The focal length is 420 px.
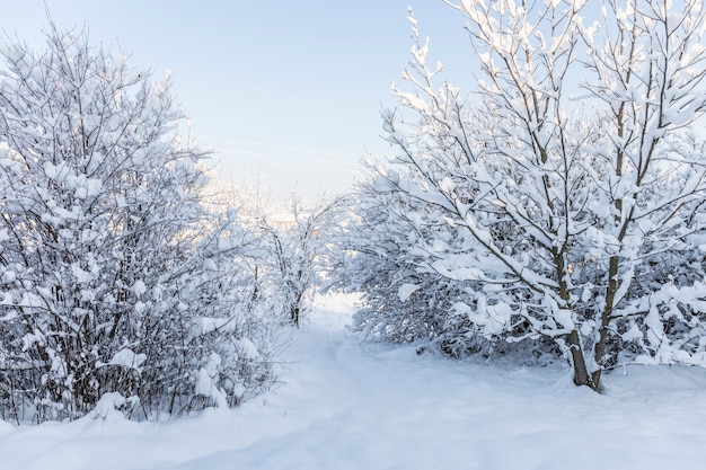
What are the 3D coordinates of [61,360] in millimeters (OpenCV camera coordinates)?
(-2342, 1006, 3402)

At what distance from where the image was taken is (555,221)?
3.79 m

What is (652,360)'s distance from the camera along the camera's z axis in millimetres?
3438

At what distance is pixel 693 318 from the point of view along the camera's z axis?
3.86m

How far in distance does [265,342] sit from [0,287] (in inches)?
96.3

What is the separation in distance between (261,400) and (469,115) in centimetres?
726

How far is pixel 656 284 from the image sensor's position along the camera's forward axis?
536 cm

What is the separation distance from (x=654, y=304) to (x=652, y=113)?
161 cm

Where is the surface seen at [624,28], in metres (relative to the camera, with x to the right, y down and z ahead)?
(2.51, -1.91, 3.93)

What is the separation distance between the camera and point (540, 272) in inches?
226

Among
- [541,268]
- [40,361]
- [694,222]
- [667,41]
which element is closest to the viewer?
[667,41]

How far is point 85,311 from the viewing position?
3.42 m

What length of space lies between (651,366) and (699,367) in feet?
1.70

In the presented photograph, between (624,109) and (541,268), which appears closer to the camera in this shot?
(624,109)

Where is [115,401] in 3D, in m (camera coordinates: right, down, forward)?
(-1.94, 1.36, 3.46)

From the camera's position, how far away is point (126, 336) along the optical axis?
144 inches

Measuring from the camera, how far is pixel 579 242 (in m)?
5.44

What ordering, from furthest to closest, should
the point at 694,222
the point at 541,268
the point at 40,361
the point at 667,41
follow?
the point at 541,268 → the point at 694,222 → the point at 40,361 → the point at 667,41

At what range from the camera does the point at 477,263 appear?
13.1 feet

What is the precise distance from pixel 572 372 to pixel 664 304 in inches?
50.1

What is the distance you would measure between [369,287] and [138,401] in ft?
20.0

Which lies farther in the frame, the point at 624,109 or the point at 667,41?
the point at 624,109
